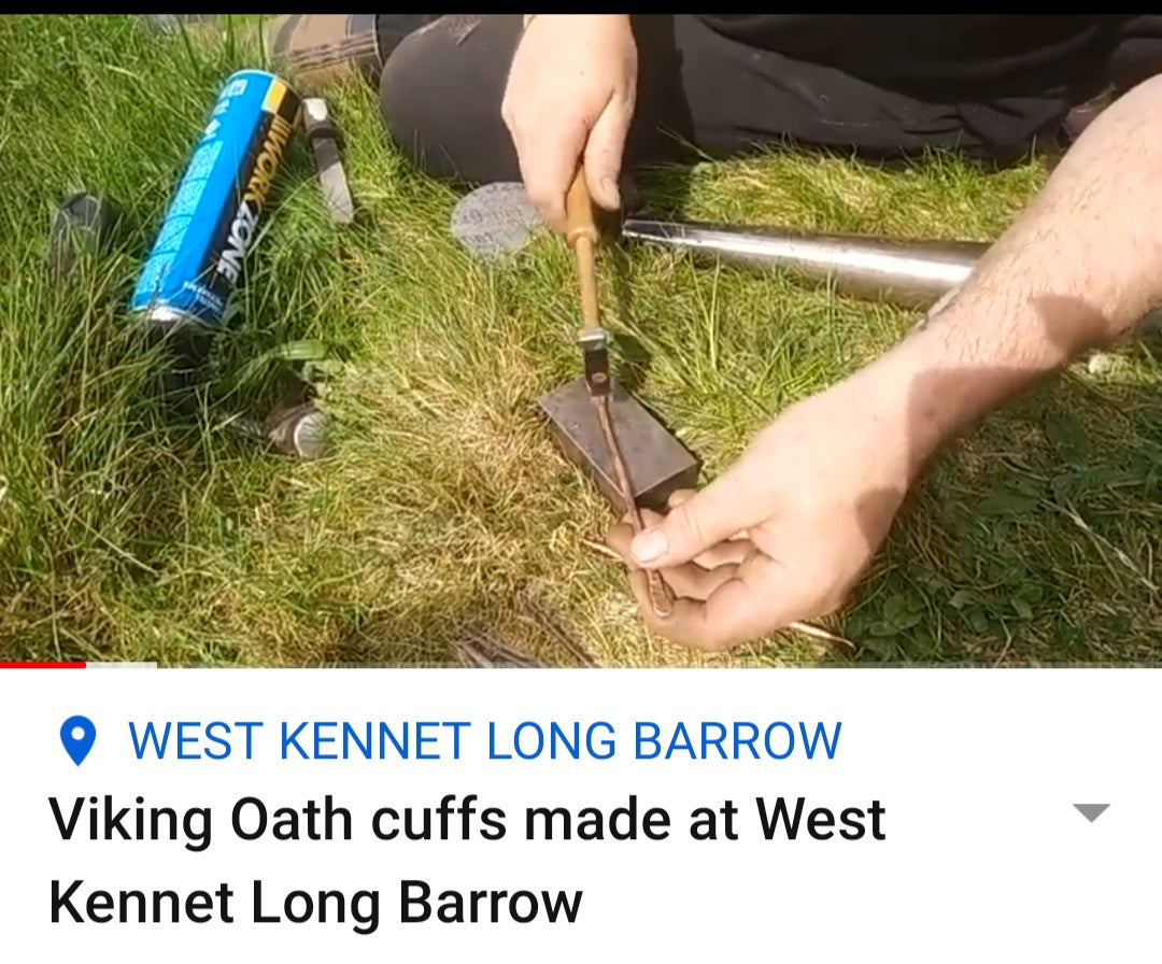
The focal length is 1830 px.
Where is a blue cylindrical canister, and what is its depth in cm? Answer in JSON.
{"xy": [218, 204], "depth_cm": 112.9}
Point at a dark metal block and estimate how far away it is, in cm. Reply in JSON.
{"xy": [634, 438], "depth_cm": 106.4}
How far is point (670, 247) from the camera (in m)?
1.152
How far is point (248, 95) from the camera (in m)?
1.188
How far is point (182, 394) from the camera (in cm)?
108.0
